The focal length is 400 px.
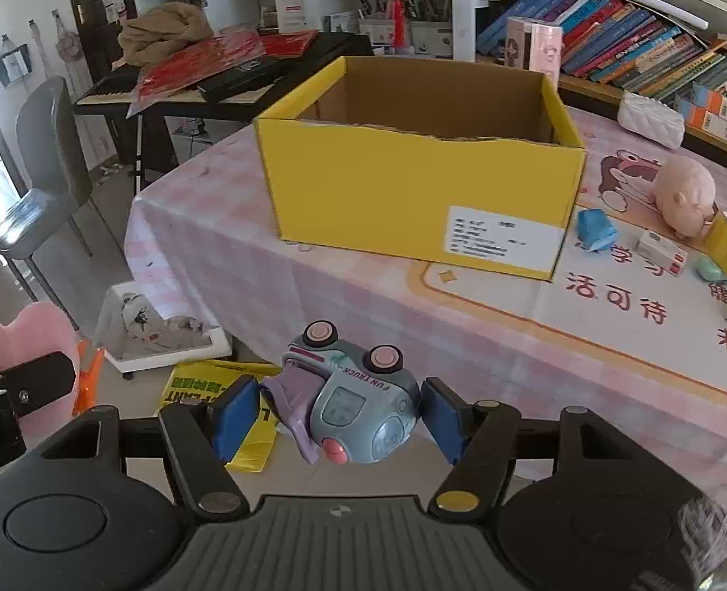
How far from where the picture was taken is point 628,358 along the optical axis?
24.8cm

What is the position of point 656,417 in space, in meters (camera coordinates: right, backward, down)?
(0.208, -0.221, 0.086)

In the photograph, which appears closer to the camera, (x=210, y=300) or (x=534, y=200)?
(x=534, y=200)

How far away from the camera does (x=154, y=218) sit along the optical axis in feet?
1.459

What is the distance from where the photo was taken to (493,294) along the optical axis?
298 mm

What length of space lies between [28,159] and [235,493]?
5.726 ft

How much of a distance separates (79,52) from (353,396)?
2.752m

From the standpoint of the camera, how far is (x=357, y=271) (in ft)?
1.060

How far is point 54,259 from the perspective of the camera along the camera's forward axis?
1591 millimetres

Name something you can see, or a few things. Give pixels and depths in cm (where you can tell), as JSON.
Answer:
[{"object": "cardboard box", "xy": [421, 167], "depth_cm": 26.6}, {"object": "plush pig", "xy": [685, 194]}, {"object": "chair", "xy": [47, 167], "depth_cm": 109.6}, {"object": "keyboard", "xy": [112, 97], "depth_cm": 86.3}, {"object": "table stand bookshelves", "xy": [651, 53]}, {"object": "bin", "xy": [163, 335], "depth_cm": 117.2}]

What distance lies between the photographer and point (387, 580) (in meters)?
0.042

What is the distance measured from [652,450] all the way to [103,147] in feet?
9.793

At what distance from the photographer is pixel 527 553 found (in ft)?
0.145

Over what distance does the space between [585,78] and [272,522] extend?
0.867m

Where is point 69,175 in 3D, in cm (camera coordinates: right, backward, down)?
(-102.5, -109.8, -42.1)

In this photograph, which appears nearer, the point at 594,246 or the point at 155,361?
the point at 594,246

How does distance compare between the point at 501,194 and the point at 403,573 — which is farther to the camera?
the point at 501,194

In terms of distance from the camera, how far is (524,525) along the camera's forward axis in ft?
0.164
